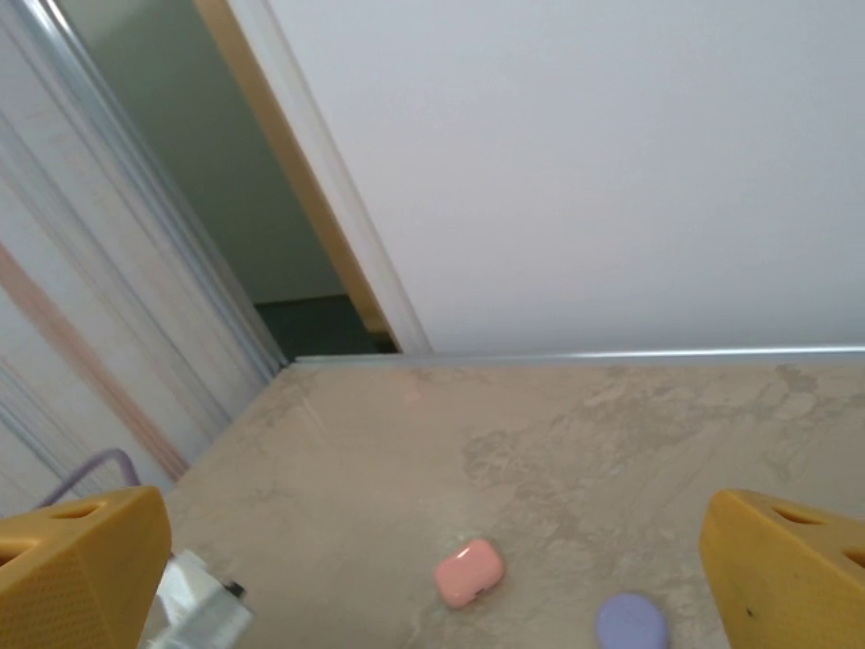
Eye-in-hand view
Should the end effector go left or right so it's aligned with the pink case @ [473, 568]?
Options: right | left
right
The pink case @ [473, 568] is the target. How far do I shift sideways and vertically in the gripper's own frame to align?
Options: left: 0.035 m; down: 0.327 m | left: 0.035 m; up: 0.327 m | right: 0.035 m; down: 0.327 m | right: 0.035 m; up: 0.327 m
right: 0.035 m; down: 0.327 m
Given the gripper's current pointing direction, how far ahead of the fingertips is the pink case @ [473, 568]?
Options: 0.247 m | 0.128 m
0.247 m
